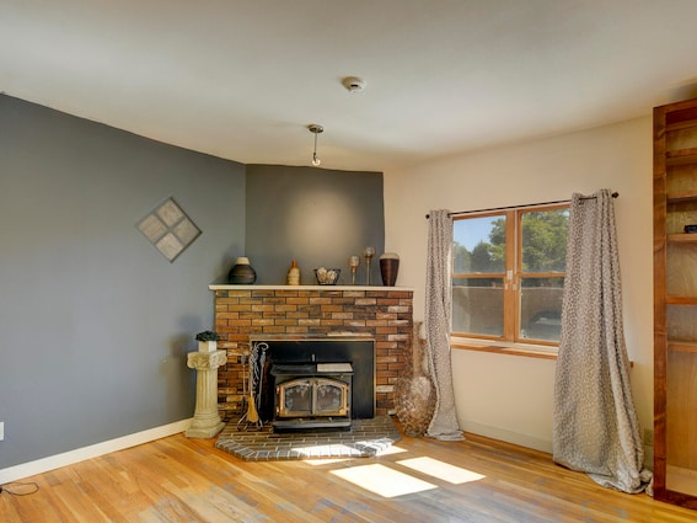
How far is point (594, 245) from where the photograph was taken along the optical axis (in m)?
2.81

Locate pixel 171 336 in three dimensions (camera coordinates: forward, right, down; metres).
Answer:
(3.47, -1.56, 0.66)

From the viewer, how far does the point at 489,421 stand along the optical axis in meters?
3.38

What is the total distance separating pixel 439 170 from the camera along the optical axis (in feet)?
12.4

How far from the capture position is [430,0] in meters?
1.61

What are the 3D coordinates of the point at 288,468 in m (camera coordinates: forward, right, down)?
(2.82, -0.43, 1.49)

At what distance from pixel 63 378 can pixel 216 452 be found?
1.23 meters

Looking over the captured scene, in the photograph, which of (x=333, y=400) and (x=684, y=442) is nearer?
(x=684, y=442)

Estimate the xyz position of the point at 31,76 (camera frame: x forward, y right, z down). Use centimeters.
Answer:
(233, -187, -109)

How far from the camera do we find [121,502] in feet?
7.78

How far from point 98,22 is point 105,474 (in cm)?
277

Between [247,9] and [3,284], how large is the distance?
7.81 feet

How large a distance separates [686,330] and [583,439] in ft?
3.36

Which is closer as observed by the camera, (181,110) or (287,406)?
(181,110)

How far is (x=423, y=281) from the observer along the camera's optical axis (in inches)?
151

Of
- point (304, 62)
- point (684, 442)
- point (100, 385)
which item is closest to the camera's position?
point (304, 62)

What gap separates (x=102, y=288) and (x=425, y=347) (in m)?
2.78

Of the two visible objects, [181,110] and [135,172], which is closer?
[181,110]

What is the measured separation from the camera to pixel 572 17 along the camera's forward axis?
1.70 meters

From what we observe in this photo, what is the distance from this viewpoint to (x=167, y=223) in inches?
136

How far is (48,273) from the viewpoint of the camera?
2.78 metres

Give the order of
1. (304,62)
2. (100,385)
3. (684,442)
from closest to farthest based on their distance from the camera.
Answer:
(304,62), (684,442), (100,385)

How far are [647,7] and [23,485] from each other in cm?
429
